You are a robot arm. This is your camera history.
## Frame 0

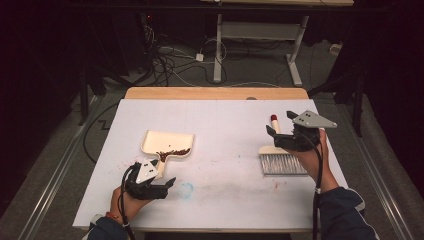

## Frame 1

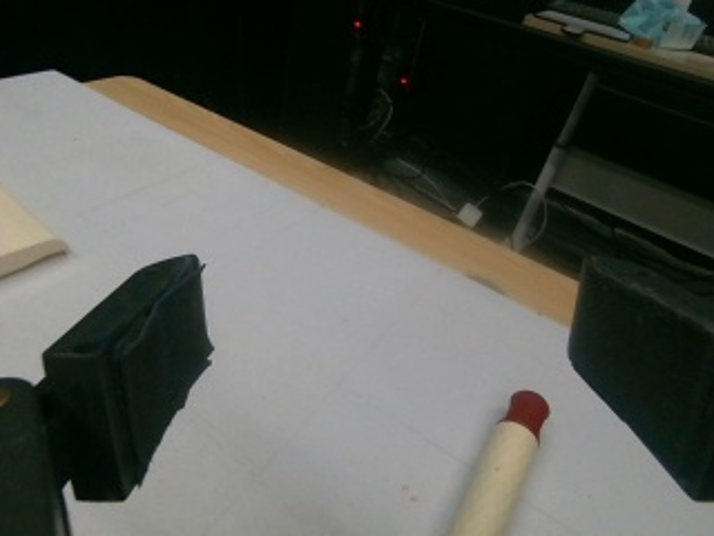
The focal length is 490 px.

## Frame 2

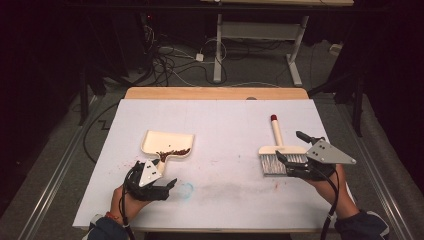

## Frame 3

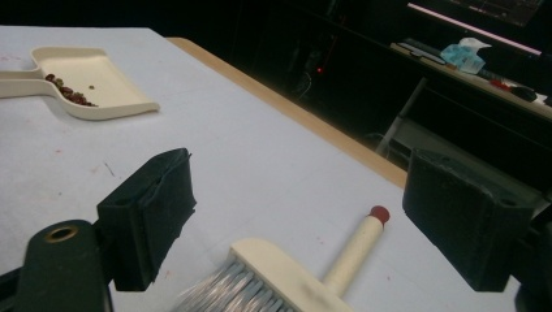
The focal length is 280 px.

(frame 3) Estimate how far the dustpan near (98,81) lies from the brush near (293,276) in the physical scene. 37.7 centimetres
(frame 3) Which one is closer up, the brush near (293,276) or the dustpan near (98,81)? the brush
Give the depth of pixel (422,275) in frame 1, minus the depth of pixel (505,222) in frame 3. 31.2 centimetres
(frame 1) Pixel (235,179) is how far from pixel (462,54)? 152.2 centimetres
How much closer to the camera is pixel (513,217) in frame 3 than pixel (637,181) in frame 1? 138.7 centimetres
